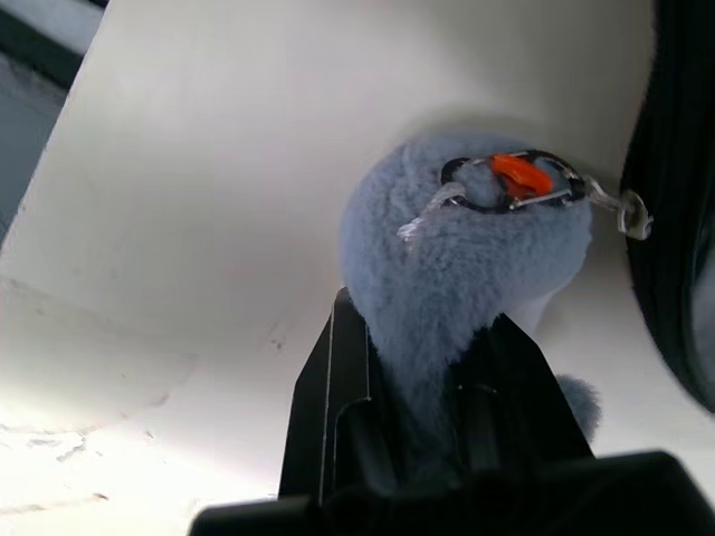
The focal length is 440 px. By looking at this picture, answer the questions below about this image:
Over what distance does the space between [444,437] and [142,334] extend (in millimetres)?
96

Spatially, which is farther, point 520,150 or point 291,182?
point 291,182

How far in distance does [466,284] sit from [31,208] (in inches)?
4.15

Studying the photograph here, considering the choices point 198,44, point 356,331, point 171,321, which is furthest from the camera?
point 171,321

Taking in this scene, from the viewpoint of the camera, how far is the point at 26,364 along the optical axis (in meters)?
0.129

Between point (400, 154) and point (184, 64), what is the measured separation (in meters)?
0.053

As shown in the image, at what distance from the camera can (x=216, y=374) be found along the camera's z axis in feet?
0.436

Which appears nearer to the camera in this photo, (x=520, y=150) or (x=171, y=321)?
(x=520, y=150)

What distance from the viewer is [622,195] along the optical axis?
0.089m

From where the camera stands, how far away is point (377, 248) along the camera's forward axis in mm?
69

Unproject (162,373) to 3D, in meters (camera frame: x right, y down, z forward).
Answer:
(-0.057, 0.032, 0.133)

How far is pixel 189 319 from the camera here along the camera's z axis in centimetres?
12.4

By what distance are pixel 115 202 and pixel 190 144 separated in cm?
2.5

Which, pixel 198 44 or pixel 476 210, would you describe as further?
pixel 198 44

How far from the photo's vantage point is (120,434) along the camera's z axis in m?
0.143

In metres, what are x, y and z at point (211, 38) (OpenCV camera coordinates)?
(-0.029, -0.048, 0.091)

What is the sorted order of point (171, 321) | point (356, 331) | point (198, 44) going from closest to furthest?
point (356, 331) < point (198, 44) < point (171, 321)

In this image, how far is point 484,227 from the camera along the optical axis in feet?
0.224

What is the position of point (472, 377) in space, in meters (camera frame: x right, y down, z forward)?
(0.017, 0.015, 0.061)

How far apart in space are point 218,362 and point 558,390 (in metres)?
0.099

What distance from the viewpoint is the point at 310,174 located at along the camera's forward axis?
102mm

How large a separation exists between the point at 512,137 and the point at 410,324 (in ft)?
0.129

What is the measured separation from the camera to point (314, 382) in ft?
0.204
